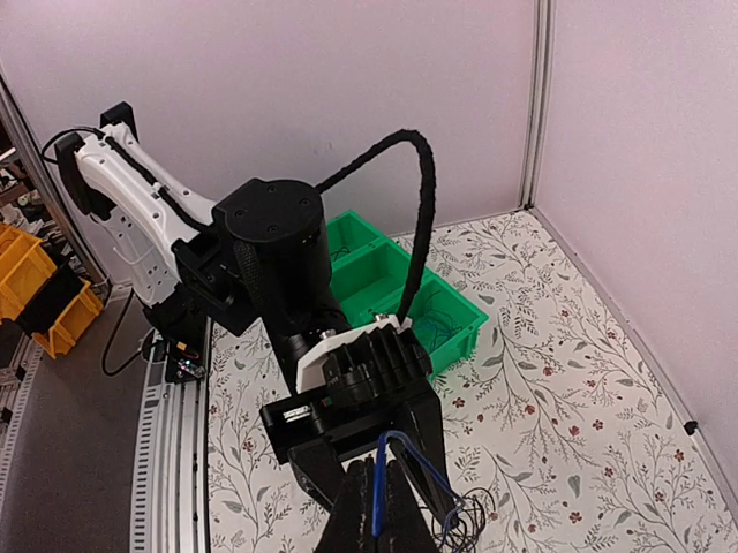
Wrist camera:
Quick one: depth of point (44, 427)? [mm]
536 millimeters.
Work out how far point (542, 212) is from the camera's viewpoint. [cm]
About 84.7 centimeters.
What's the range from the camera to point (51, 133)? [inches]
21.7 inches from the camera.
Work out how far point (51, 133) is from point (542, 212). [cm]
About 106.6 centimeters, straight-line.
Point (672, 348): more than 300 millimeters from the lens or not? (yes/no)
yes
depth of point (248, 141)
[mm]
682 millimeters, roughly.
